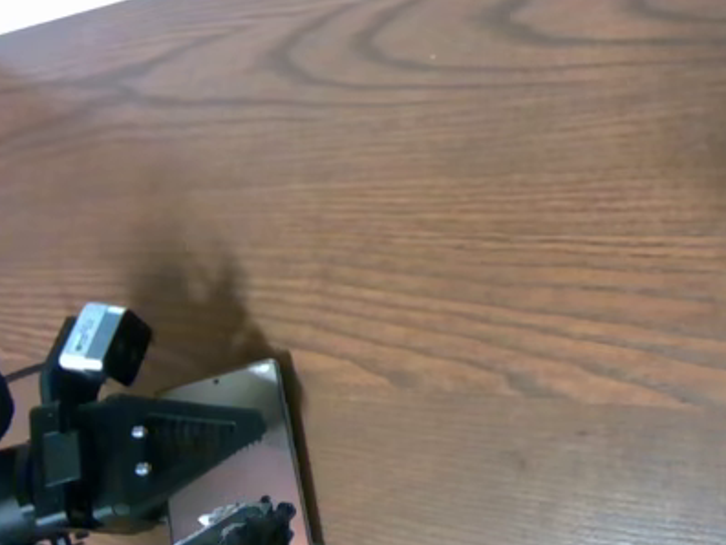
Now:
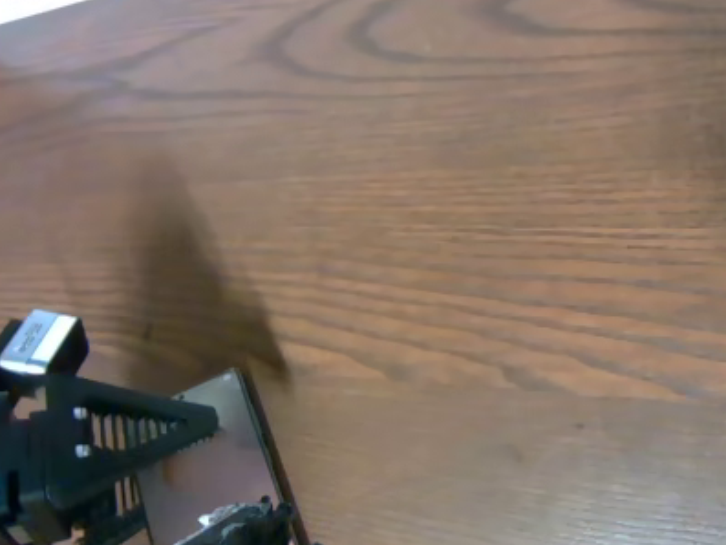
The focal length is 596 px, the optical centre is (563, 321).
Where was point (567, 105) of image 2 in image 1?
[572, 113]
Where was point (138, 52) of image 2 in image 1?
[145, 59]
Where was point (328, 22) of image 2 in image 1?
[334, 31]
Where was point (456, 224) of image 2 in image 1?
[460, 231]
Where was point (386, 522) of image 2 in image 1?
[390, 528]
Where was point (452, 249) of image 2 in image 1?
[457, 256]
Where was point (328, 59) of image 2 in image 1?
[334, 67]
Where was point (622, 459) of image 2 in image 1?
[626, 467]
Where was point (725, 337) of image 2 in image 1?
out of view
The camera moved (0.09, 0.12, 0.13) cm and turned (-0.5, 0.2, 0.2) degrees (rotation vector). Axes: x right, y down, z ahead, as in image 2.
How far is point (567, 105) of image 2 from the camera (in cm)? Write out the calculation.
In image 1: (572, 113)
Lens distortion: small
With the camera's turn undone = (572, 113) rotated by (0.5, -0.2, -0.2) degrees = (569, 107)
Shift in x = 569 - 567 = 2 px, too small to triangulate
Depth by eye ≈ 35.4 cm
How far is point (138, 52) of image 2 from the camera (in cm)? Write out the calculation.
In image 1: (145, 59)
Lens distortion: small
With the camera's turn undone = (145, 59) rotated by (0.5, -0.2, -0.2) degrees = (139, 54)
Shift in y = 54 - 52 = 2 px, too small to triangulate
Depth by eye ≈ 52.6 cm
